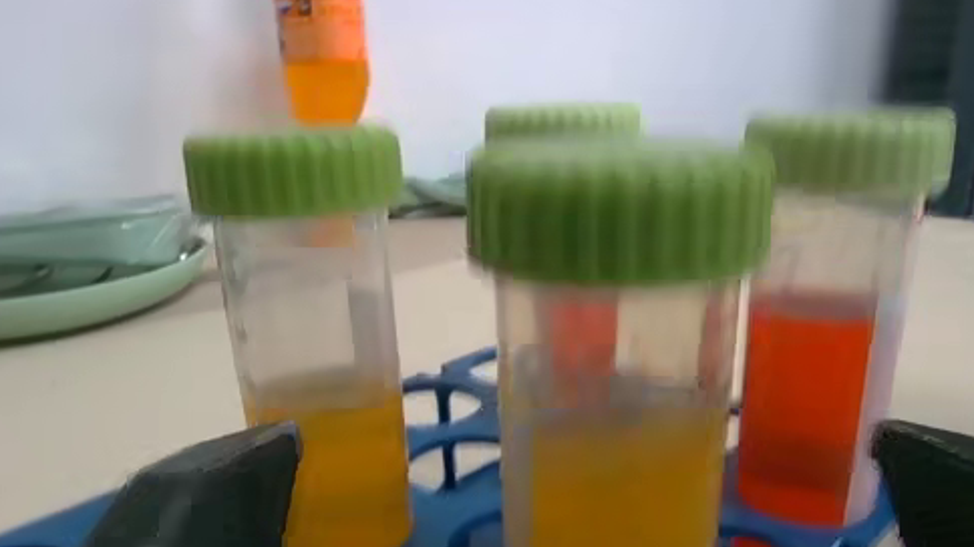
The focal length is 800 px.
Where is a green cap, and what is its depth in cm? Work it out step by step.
Location: (296, 173)
Endpoints: (188, 175), (401, 168)
Size in pixels = √((401 − 188)² + (175 − 168)²) = 213 px
Physical size ≈ 3.3 cm
Distance = focal length × physical size ÷ size in pixels = 800 × 3.3 ÷ 213 = 12.4 cm
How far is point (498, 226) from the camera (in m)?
0.083
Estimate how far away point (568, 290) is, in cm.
8.2
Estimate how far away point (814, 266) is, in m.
0.135
